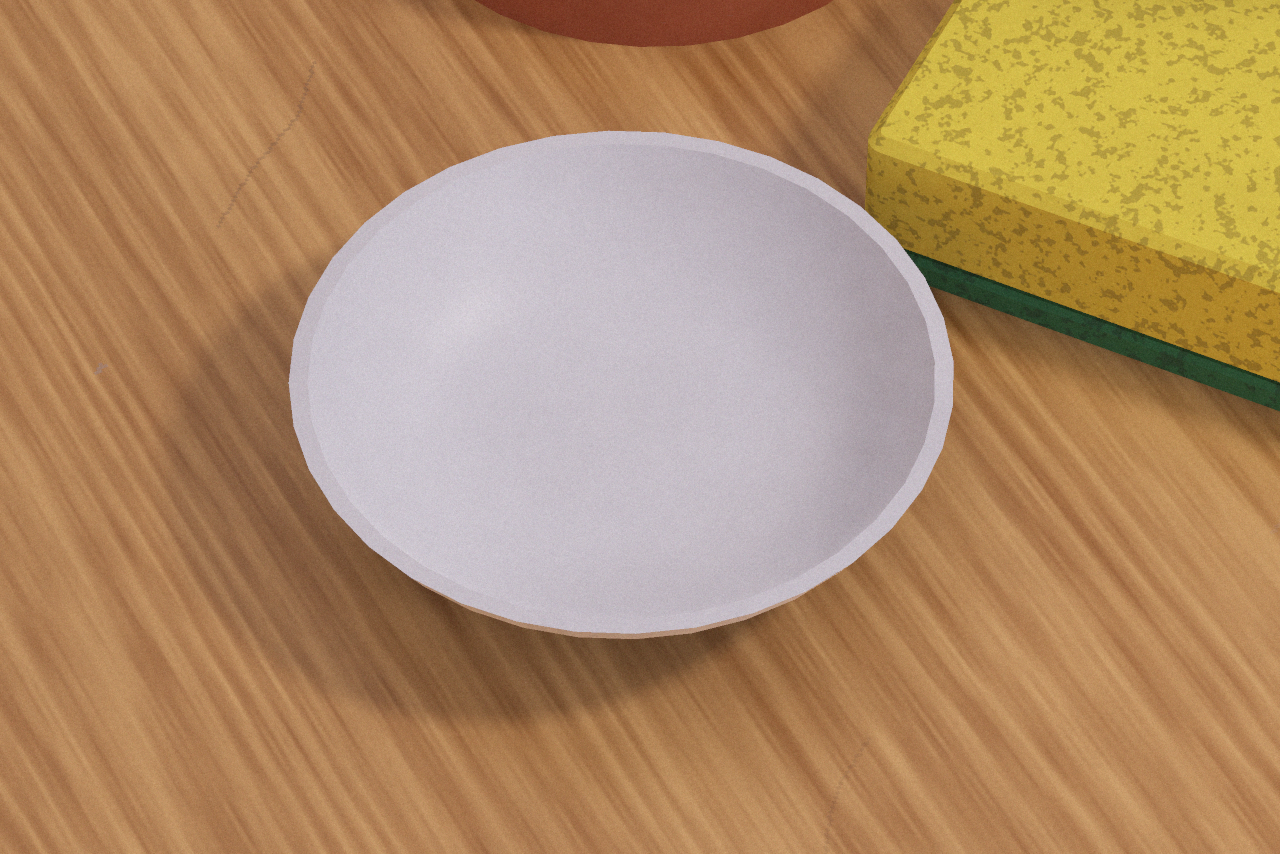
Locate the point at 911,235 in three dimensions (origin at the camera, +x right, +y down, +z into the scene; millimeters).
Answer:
(45, -32, 871)

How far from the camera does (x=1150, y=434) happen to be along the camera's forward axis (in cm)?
85.8

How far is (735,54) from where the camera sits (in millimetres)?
915

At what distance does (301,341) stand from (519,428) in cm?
4.0

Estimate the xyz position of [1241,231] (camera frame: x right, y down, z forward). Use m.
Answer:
(0.098, -0.032, 0.845)

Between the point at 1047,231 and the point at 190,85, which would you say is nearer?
the point at 1047,231

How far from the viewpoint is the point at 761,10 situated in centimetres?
91.4

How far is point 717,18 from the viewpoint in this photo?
91.2 cm

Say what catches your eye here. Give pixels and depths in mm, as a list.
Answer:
- bowl (621,383): 860 mm

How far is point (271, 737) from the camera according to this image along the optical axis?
0.82 m

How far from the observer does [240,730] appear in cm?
81.9

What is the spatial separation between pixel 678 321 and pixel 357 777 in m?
0.10

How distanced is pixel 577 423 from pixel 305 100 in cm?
9.1

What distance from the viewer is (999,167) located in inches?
33.65

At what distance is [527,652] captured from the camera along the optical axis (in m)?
0.83

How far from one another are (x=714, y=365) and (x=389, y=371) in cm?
5.4

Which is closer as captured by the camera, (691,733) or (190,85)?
(691,733)
